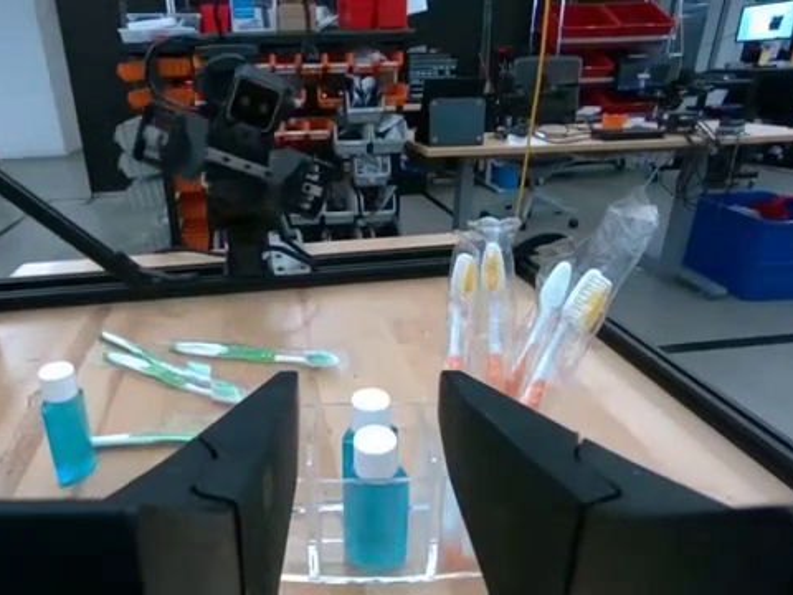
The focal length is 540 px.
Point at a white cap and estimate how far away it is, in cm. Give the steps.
Position in the image: (374, 438)
Opposite edges: (375, 425), (375, 478)
Span in pixels = 478 - 425 = 53 px
Actual span ≈ 2.7 cm
Depth = focal length · actual span / span in pixels = 540 · 2.7 / 53 = 27.5 cm
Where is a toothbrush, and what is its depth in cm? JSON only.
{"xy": [590, 295], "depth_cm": 28.3}
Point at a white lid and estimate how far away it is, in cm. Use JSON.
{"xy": [370, 399], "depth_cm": 31.3}
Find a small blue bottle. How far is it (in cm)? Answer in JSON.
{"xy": [66, 420], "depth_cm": 37.1}
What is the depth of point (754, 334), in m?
2.273
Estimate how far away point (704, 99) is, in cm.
283.2
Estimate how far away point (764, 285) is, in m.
2.549
